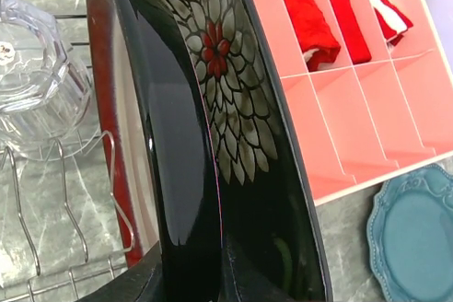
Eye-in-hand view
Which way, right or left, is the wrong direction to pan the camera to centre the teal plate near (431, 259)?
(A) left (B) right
(A)
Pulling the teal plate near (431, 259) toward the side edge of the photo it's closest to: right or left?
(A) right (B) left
(A)
